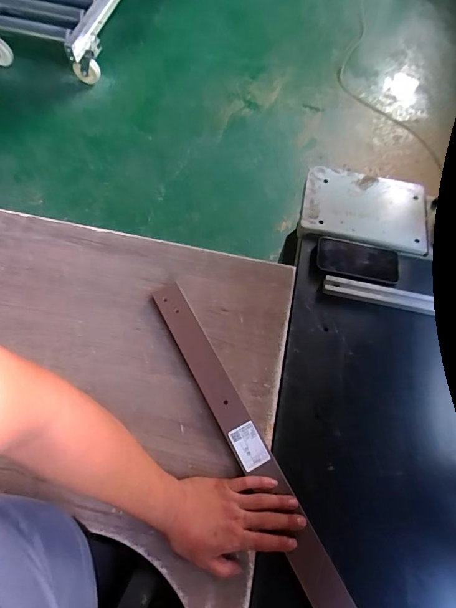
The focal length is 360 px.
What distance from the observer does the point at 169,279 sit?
65.1 centimetres

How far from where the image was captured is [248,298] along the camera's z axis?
25.56 inches

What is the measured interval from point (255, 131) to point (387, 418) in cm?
171.0

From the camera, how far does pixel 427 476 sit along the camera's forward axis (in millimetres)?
548

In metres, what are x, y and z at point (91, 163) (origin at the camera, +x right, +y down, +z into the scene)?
(-0.687, -0.709, 1.814)

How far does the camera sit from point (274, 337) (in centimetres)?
62.1

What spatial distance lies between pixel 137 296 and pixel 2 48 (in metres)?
2.150

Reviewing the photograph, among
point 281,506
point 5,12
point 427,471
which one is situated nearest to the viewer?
point 281,506

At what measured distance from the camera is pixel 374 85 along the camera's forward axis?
209.3 cm

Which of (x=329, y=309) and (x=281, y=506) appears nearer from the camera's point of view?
(x=281, y=506)

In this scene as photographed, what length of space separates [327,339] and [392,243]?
24.1cm

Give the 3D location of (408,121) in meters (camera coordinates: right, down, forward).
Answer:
(1.021, -1.031, 2.035)

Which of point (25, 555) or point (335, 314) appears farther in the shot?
point (335, 314)

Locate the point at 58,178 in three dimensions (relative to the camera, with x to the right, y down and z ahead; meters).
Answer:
(-0.865, -0.640, 1.833)

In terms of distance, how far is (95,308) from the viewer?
0.630 meters

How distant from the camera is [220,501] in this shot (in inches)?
18.83

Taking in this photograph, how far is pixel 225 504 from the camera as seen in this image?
0.479m

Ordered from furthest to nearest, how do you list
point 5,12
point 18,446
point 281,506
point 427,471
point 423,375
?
point 5,12 > point 423,375 > point 427,471 > point 281,506 > point 18,446

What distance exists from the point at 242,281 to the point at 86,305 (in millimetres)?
279

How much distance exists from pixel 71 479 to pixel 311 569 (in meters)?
0.333

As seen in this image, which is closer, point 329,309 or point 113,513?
point 113,513

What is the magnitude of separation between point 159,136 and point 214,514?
182.8cm

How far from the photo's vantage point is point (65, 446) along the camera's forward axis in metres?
0.333
